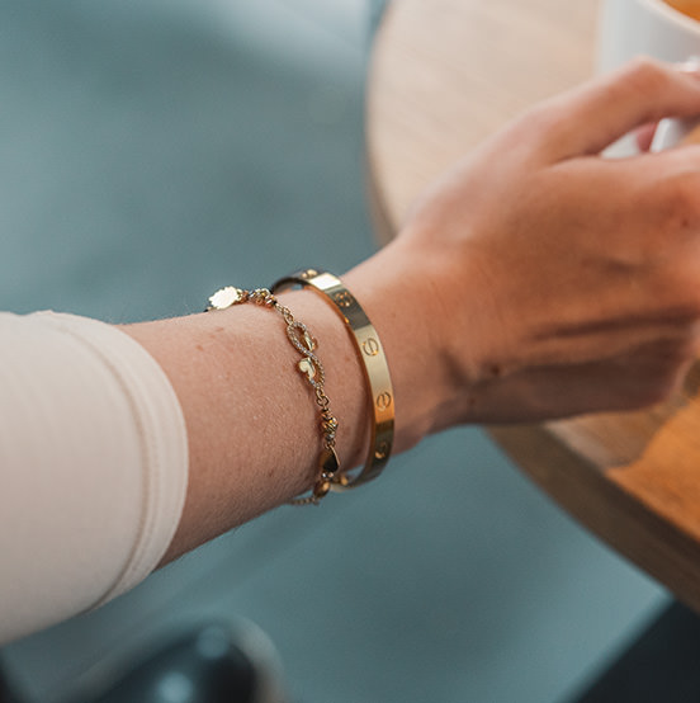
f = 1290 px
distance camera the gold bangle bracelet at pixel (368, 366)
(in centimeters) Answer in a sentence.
Relative to the camera, the gold bangle bracelet at pixel (368, 366) sits at a depth of 35.6 cm.
